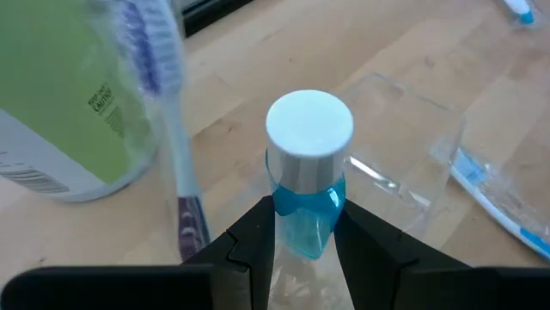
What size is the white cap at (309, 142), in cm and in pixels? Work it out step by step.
Physical span ≈ 2.8 cm
Edge pixels: (309, 90), (309, 193)
Span in the image = 193 - 90 = 103 px
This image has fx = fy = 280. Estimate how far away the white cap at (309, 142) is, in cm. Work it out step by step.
Depth = focal length × physical span / span in the image = 280 × 2.8 / 103 = 7.6 cm
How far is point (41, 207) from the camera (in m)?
0.206
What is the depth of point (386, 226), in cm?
7.8
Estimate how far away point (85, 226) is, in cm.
19.6
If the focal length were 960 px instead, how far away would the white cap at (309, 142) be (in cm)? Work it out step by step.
Depth = focal length × physical span / span in the image = 960 × 2.8 / 103 = 26.1 cm
